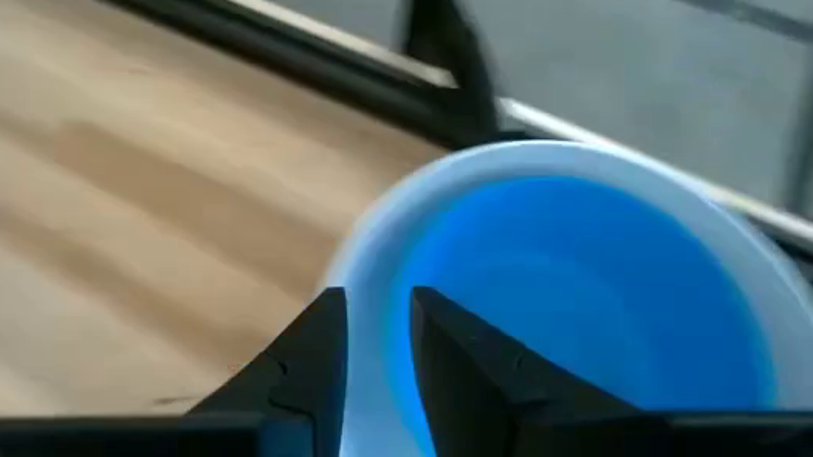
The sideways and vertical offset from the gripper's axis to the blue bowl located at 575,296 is 8.2 cm to the right and 4.0 cm down.
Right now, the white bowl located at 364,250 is 6.0 cm from the gripper tips.
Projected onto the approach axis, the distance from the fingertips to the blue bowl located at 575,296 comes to 7.6 cm.
